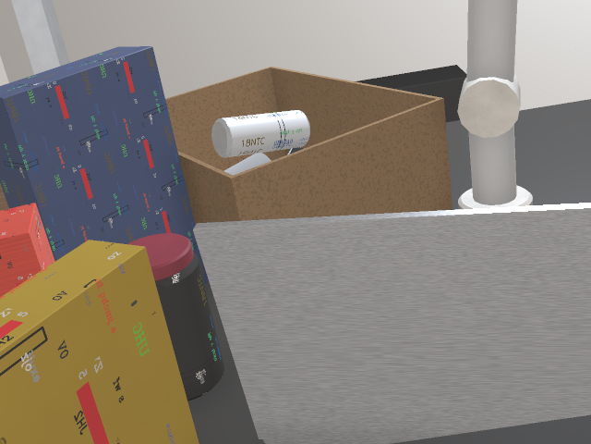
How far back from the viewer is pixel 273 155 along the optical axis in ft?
4.101

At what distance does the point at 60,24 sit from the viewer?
4863 millimetres

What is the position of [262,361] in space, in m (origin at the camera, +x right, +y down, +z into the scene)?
(-0.026, 0.109, 0.576)

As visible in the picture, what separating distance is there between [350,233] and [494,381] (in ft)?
0.531

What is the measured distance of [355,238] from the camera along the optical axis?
0.493 meters

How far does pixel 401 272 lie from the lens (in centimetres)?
50.1

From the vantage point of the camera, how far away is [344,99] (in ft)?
3.463

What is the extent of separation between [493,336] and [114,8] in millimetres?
4375

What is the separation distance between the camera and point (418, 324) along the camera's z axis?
523mm

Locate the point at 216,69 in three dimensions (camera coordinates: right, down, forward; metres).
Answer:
(-0.448, -0.862, 4.172)

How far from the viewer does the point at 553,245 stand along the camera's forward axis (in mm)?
465

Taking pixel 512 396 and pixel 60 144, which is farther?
pixel 60 144

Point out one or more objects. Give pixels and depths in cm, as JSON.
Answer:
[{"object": "box", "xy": [95, 152], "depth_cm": 76.2}, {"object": "laptop", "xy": [405, 320], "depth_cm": 52.4}]

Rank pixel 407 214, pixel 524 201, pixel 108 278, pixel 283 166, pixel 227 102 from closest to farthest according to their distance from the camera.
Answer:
pixel 407 214 < pixel 108 278 < pixel 283 166 < pixel 524 201 < pixel 227 102

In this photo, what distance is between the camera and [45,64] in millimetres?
3319

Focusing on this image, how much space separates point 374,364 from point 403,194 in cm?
37.6

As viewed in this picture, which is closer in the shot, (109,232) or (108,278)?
(108,278)

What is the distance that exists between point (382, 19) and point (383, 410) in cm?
303.1
